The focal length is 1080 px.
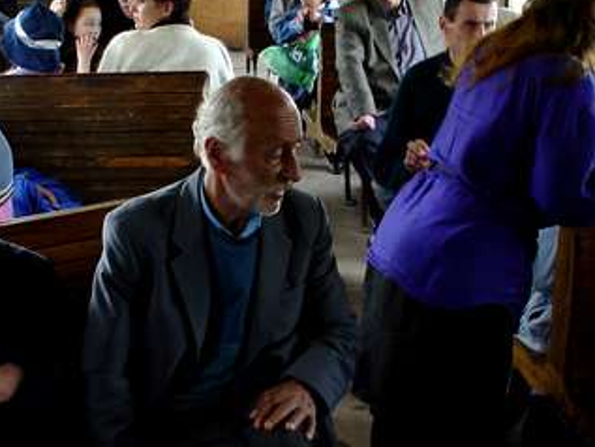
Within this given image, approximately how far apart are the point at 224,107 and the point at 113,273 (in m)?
0.42

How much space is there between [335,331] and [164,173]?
203 centimetres

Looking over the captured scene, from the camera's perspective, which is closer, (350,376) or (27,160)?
(350,376)

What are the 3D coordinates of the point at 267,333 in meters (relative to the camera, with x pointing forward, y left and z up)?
(2.36, 0.07, -0.24)

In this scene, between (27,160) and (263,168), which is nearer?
(263,168)

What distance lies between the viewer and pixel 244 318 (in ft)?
7.70

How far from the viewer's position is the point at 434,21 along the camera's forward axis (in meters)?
5.10

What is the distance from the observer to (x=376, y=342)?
8.92 ft

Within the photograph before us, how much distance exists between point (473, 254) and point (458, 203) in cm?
12

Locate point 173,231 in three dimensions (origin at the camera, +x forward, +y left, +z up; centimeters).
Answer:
(227, 26, -2)

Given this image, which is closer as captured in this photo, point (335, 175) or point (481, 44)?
point (481, 44)

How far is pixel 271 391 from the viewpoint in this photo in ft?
7.55

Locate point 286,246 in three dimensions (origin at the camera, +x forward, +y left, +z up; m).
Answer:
(2.37, 0.03, -0.05)

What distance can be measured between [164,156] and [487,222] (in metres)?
2.09

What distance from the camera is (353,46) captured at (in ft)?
16.2

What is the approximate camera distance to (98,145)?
14.2 ft

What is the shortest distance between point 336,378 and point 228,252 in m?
0.37

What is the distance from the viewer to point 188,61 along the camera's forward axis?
428 centimetres

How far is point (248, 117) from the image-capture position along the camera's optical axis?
224 centimetres

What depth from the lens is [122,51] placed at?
4.34 meters

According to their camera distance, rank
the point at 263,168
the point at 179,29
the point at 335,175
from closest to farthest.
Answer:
the point at 263,168 → the point at 179,29 → the point at 335,175

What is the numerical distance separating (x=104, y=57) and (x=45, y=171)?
53 centimetres

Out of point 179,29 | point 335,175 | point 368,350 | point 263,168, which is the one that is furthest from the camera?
point 335,175
